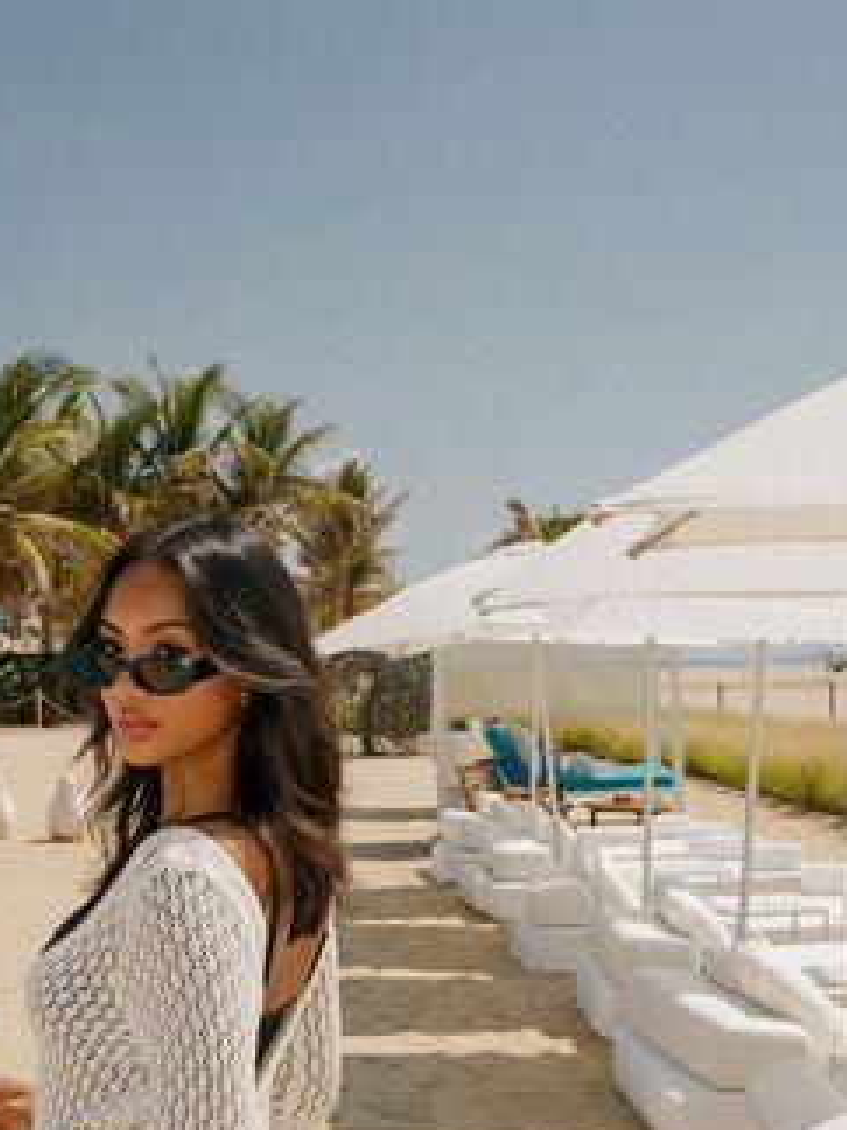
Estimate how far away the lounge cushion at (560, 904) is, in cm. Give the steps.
Edges: (520, 908), (591, 908)
Real size ≈ 39.7 cm
Apparent size = 591 - 520 = 71 px
Focal length ≈ 2100 px
Depth = focal length * real size / apparent size = 2100 * 39.7 / 71 = 1174.2 cm
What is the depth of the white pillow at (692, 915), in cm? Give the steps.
Edges: (661, 893), (731, 944)
Real size ≈ 36.5 cm
Apparent size = sqrt((731 - 661)^2 + (944 - 893)^2) = 87 px
Depth = focal length * real size / apparent size = 2100 * 36.5 / 87 = 881.0 cm
